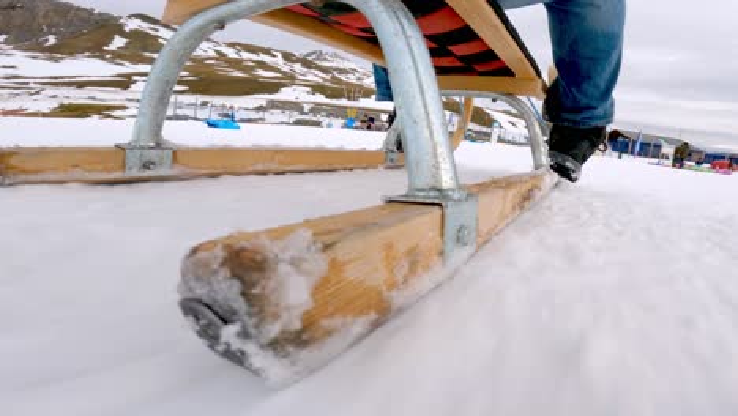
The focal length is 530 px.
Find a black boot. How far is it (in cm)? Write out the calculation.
Pixel: (573, 148)
Opposite edges: (552, 169), (604, 128)
Apparent size = √((604 − 552)² + (169 − 128)²) = 66 px
Physical size ≈ 13.7 cm
Distance = focal length × physical size / apparent size = 530 × 13.7 / 66 = 110.0 cm
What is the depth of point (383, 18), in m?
0.562
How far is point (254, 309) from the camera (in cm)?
35.8
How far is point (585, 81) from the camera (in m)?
0.933
